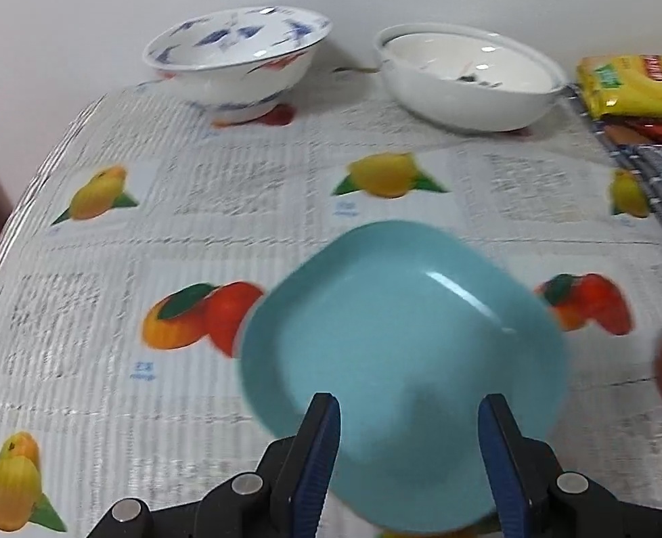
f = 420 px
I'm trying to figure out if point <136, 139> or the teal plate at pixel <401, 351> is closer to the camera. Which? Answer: The teal plate at pixel <401, 351>
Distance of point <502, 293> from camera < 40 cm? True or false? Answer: True
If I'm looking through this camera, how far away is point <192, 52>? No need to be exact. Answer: 39 cm
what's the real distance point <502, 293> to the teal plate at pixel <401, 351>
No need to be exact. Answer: 6 cm
